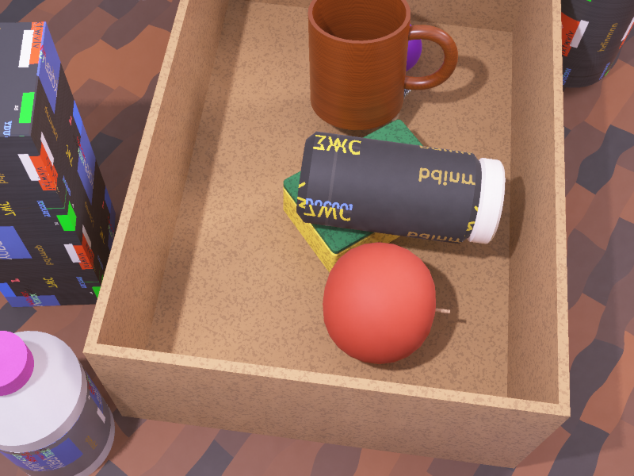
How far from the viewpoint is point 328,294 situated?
524 millimetres

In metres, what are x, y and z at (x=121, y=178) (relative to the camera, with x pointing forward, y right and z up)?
(0.630, -0.150, 0.045)

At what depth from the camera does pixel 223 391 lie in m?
0.467

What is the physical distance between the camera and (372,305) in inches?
19.79

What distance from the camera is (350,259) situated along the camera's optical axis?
0.523 m

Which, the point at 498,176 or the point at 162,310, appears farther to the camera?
the point at 162,310

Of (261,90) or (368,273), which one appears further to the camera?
(261,90)

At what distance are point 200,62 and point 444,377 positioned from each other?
0.296 m

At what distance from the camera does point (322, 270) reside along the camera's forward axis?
596 millimetres

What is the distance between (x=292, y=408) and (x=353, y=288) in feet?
0.272

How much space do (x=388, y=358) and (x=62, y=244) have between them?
0.704 ft

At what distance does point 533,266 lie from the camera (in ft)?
1.727

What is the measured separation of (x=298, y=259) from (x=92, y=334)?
194 mm

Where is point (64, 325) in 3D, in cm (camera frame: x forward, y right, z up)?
(57.2, -17.6, -6.1)

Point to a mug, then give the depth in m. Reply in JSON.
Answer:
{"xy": [367, 67], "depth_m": 0.567}

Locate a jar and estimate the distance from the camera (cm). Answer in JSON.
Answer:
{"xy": [399, 189], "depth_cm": 51.9}

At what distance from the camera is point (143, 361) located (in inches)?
17.24

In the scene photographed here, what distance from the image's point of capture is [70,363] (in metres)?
0.449
